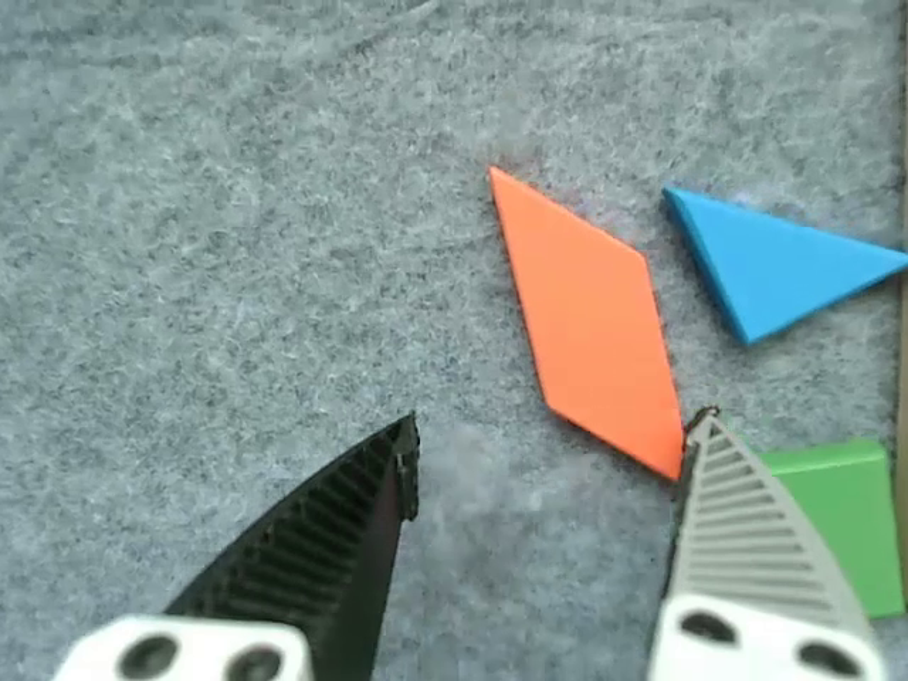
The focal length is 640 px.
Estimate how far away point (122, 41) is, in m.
0.138
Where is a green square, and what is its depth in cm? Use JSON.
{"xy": [837, 497], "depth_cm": 12.4}
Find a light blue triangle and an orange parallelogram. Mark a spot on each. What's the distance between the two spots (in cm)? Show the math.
Light blue triangle: pixel (773, 261), depth ≈ 12.0 cm
Orange parallelogram: pixel (589, 319), depth ≈ 12.5 cm
Offset across the image ≈ 3.5 cm
Depth offset = 12.5 - 12.0 = 0.5 cm
Total distance = sqrt(offset across the image^2 + depth offset^2) = sqrt(3.5^2 + 0.5^2) = 3.5 cm
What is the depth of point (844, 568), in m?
0.126
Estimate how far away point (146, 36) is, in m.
0.137
